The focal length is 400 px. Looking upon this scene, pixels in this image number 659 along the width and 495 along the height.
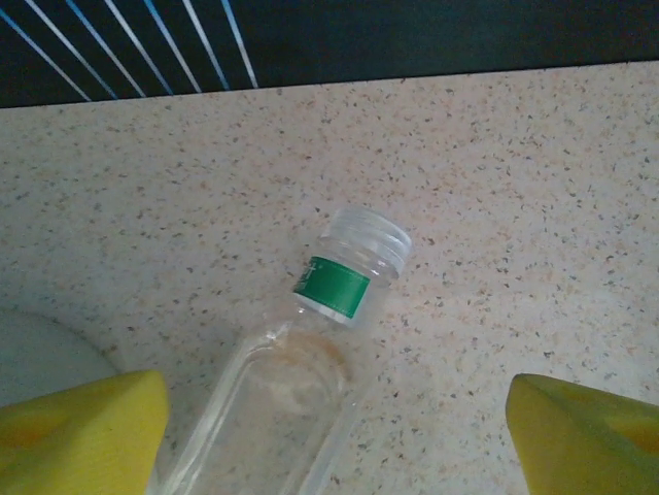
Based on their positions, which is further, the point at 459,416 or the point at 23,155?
the point at 23,155

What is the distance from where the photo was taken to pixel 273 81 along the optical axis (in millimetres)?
247

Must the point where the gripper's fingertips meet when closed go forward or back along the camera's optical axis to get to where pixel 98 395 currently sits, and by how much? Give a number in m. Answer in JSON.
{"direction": "back", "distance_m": 0.017}

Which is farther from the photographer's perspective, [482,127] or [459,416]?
[482,127]

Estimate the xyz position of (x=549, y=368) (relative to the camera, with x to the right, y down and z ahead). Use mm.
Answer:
(109, 60, 197)

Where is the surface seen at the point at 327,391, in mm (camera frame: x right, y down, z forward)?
(-1, 73, 202)

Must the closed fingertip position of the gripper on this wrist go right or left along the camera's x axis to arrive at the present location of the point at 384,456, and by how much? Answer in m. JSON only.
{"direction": "right", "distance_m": 0.025}

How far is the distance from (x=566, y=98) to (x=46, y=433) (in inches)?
10.97

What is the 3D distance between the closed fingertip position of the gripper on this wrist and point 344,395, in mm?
115

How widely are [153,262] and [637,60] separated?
30.7 cm

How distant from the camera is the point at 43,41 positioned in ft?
0.70

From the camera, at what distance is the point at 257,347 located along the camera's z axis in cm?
21.0

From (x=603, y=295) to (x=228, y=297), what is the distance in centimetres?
19.7

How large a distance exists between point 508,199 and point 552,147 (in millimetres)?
42

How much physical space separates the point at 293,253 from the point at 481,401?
12.2 centimetres

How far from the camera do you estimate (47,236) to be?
0.23 m

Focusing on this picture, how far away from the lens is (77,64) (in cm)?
22.9

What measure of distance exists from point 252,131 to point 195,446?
17.7 centimetres

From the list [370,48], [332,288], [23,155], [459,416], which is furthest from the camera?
[23,155]

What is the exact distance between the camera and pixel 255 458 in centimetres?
19.6

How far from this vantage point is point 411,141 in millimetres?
234

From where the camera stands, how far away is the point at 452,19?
0.20m

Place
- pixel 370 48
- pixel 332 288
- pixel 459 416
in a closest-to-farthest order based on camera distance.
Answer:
pixel 332 288, pixel 459 416, pixel 370 48

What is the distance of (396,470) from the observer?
7.50 inches

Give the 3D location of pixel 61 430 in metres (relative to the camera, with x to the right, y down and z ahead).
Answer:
(-0.044, 0.030, 0.065)

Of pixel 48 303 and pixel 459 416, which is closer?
pixel 459 416

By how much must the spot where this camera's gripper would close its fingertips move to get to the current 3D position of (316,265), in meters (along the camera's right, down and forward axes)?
(-0.007, -0.026, 0.081)
